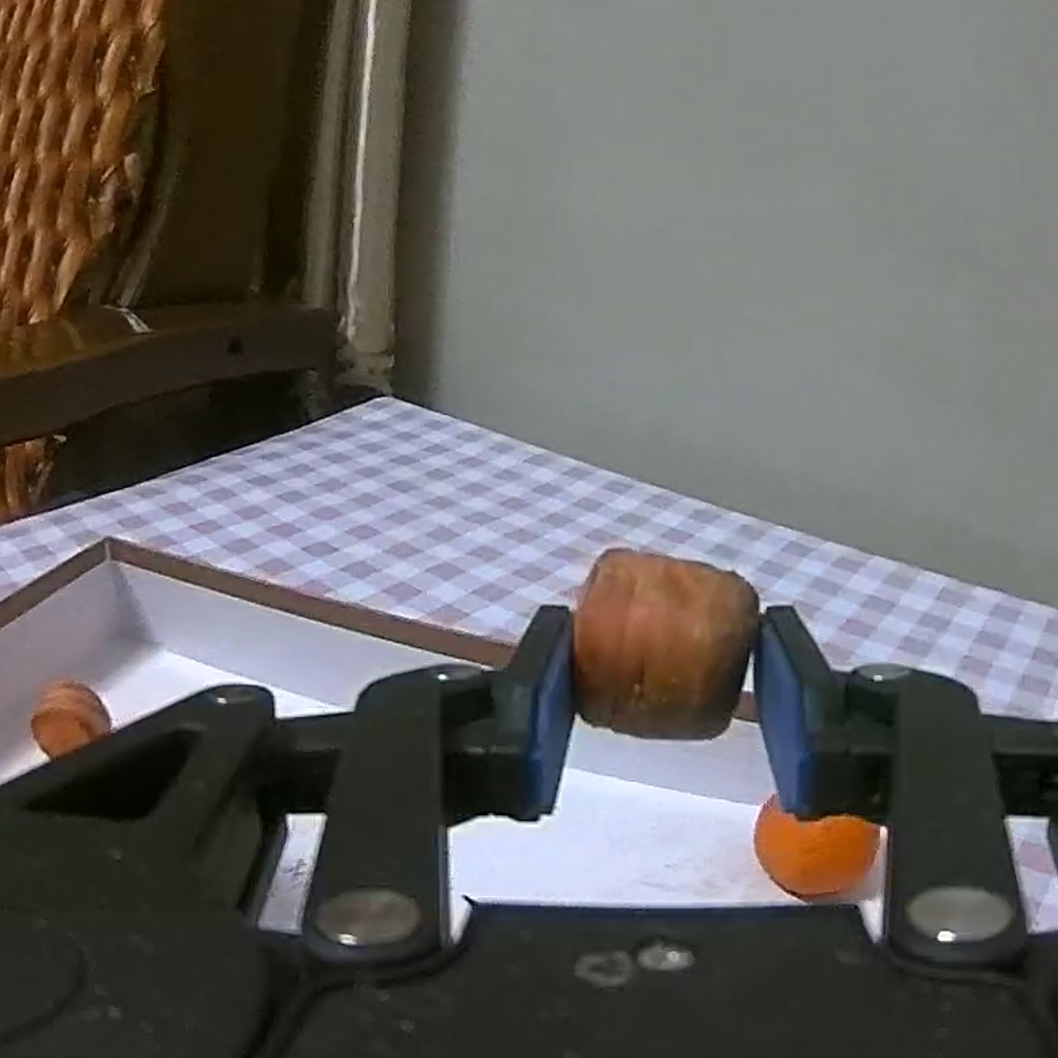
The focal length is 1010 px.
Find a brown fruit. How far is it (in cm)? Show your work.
Pixel: (665, 630)
Edges: (642, 736), (677, 560)
Apparent size = sqrt((677 - 642)**2 + (736 - 560)**2) = 179 px
Real size ~ 2.5 cm
Distance from the camera = focal length * real size / apparent size = 1010 * 2.5 / 179 = 14.1 cm
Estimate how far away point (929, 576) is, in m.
0.523
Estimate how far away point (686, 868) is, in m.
0.293
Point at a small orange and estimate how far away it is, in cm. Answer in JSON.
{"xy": [822, 855], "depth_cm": 27.4}
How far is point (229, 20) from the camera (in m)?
0.614
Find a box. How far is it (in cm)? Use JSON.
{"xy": [650, 824], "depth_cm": 31.2}
